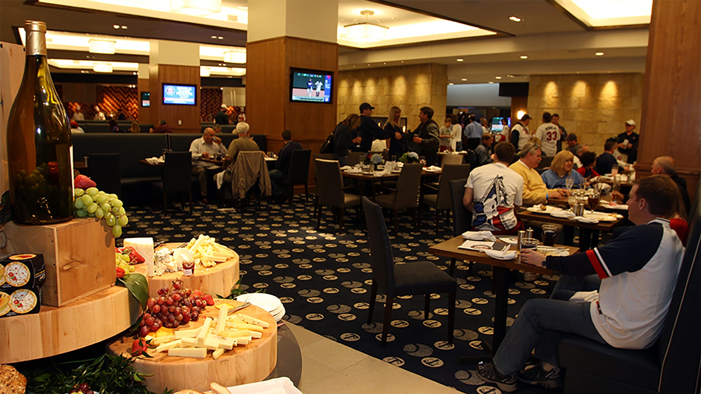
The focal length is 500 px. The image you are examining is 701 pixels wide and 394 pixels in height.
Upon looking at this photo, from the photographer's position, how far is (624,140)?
35.9 feet

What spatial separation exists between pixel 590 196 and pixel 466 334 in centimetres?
184

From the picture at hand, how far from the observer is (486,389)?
2816 millimetres

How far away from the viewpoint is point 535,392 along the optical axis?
2.77 m

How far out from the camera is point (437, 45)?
13.9 meters

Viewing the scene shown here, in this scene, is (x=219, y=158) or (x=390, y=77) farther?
(x=390, y=77)

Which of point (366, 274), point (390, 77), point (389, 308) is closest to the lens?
point (389, 308)

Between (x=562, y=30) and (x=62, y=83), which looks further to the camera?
(x=62, y=83)

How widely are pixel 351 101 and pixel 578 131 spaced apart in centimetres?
797

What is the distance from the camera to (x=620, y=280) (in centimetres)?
238

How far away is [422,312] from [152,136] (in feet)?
21.4

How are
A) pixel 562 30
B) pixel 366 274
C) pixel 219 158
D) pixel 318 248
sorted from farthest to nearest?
pixel 562 30, pixel 219 158, pixel 318 248, pixel 366 274

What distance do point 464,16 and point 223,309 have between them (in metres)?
9.56

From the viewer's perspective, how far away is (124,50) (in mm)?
17500

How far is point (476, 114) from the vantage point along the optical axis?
27.8m

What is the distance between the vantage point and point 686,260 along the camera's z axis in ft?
7.00

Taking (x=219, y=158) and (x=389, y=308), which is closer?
(x=389, y=308)

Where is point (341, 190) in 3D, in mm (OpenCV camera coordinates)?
(-118, -78, 6312)

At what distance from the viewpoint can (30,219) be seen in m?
1.30

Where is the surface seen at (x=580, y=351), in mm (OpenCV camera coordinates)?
(1129, 760, 2465)

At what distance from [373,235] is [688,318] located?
1808 millimetres

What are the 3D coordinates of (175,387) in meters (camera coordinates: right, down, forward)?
(-0.49, 0.53, 1.41)

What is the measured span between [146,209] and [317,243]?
11.1 ft
